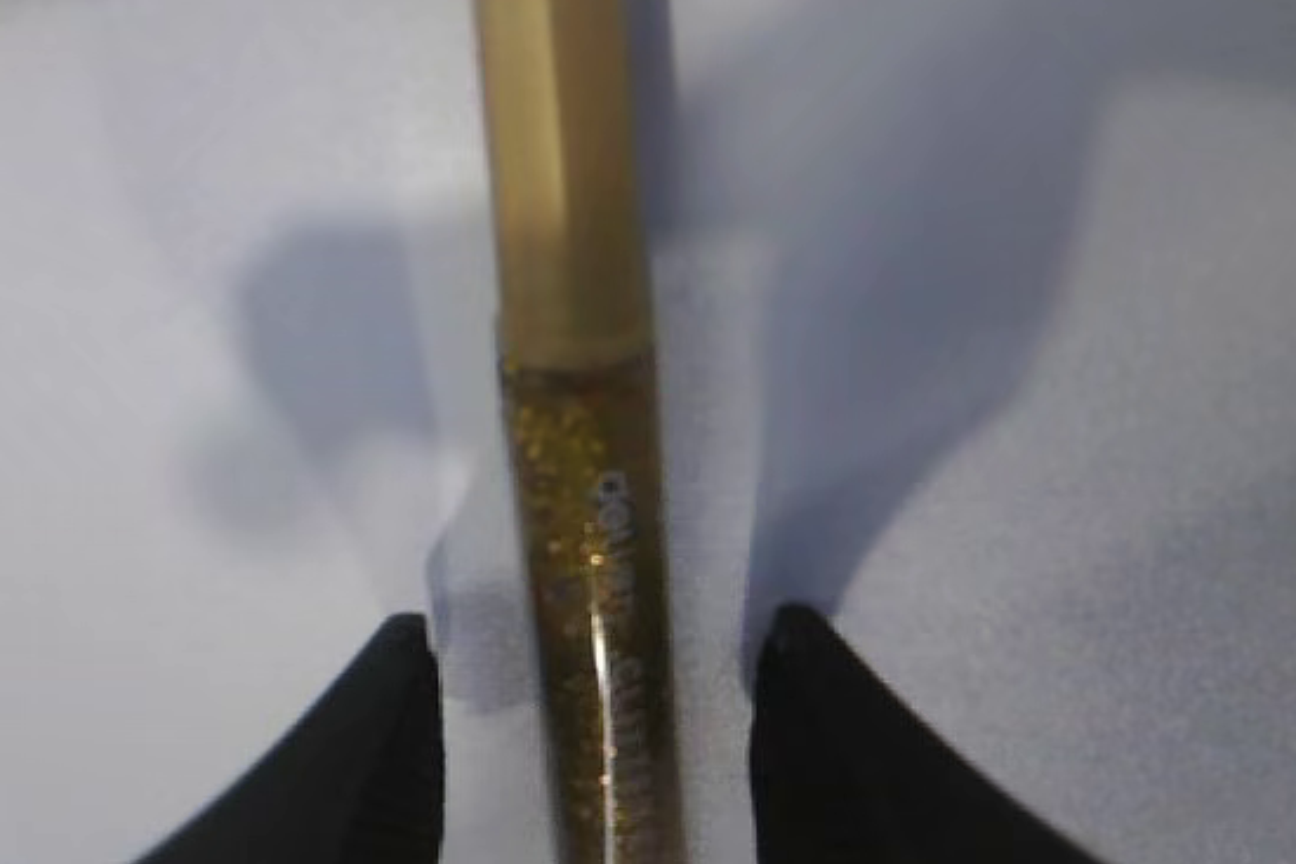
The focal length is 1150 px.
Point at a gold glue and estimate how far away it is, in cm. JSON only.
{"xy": [578, 304], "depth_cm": 9.3}
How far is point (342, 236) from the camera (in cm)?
10.8
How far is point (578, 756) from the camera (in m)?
0.11
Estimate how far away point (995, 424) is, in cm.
10.7
